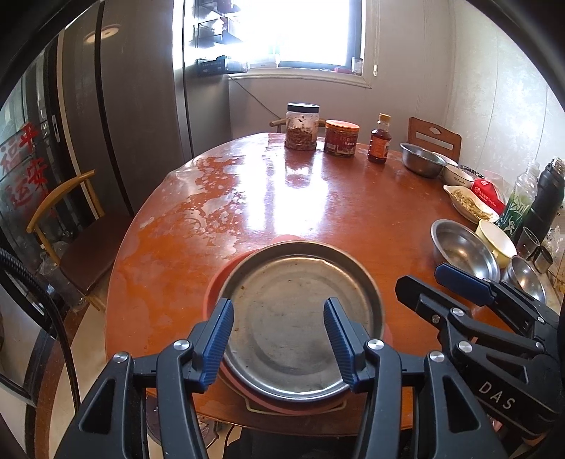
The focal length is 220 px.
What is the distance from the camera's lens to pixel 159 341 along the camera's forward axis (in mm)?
183

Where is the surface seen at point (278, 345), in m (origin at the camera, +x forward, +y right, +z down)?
(0.167, -0.001, 0.082)

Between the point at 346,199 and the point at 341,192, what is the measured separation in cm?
2.7

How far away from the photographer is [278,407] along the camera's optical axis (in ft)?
0.41

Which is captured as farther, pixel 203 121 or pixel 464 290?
pixel 203 121

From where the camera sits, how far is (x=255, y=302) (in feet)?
0.62

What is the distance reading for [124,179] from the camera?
3.036 feet

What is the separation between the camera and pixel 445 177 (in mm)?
504

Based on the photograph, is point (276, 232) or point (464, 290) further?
point (276, 232)

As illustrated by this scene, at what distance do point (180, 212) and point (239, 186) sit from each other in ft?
0.43

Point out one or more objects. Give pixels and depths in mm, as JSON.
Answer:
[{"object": "metal plate", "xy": [300, 324], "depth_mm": 178}, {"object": "round wooden table", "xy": [317, 198], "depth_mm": 390}]

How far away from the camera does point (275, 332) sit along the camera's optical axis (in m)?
0.17

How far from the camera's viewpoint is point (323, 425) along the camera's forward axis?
0.14m

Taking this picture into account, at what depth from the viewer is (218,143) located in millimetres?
1155

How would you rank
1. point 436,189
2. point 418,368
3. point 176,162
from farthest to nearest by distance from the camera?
point 176,162
point 436,189
point 418,368

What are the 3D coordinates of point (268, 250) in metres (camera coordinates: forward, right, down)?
(0.203, -0.011, 0.004)

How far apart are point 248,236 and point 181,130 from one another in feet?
2.49

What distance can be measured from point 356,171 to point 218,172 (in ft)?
1.11
